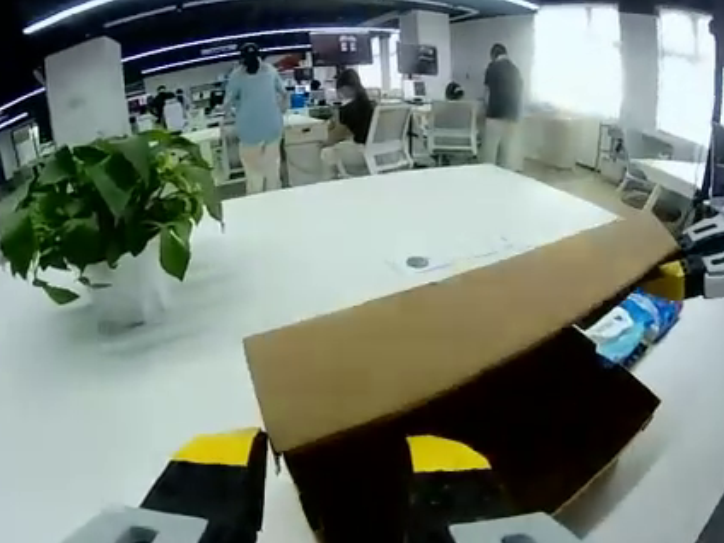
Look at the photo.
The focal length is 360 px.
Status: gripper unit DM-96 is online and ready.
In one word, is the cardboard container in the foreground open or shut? Open
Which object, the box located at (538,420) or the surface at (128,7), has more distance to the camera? the surface at (128,7)
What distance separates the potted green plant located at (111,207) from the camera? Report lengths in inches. 12.8 in
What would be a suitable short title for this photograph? Robot gripper at an office table
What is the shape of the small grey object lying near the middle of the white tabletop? Round and flat
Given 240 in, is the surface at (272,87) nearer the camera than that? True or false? true
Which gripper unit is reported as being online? DM-96
